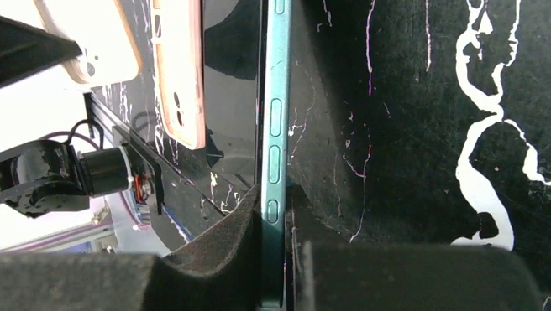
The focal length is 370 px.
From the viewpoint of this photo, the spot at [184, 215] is 15.8 inches away.
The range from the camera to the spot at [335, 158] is 7.2 inches.
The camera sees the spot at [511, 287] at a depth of 1.3 inches.
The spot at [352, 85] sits 6.4 inches from the camera.
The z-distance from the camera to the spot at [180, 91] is 12.8 inches.
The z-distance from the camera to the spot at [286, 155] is 4.4 inches.
